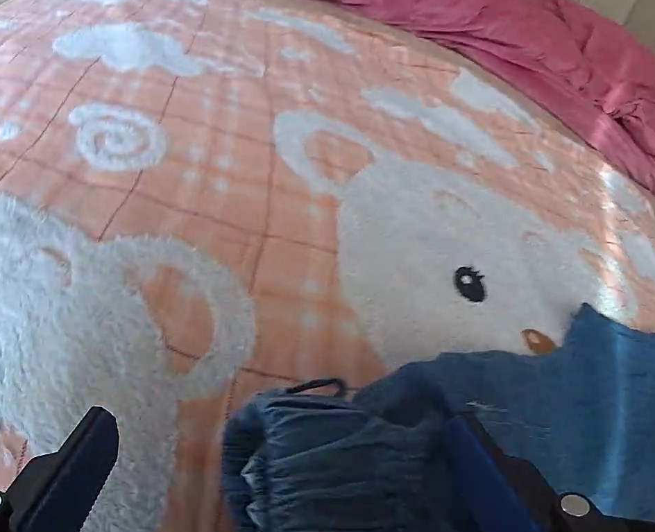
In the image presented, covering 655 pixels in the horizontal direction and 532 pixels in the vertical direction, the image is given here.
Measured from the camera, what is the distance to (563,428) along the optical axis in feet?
0.594

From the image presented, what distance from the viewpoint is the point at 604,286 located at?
0.342m

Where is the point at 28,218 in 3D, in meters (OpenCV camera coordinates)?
(-0.143, -0.026, 0.169)

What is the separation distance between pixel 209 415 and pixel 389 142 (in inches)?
10.51

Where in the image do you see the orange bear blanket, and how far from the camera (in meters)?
[146, 134], 0.242 meters

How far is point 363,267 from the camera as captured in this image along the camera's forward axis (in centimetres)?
23.1

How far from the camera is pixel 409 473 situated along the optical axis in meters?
0.103

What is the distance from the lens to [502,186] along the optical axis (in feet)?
1.229

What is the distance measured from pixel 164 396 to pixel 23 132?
0.642ft

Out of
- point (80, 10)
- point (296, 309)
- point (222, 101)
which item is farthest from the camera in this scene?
point (80, 10)

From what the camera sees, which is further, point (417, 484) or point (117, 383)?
point (117, 383)

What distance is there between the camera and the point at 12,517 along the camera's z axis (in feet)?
0.167

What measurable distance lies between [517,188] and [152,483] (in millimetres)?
391

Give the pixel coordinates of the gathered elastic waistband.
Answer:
(341, 523)

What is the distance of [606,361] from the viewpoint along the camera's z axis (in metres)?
0.231

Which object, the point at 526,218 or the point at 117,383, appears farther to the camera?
the point at 526,218

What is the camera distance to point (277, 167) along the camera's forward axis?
0.263 metres

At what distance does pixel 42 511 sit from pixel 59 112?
0.261 m

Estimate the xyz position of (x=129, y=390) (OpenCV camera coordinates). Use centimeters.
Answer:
(-7.2, 4.5, 13.9)
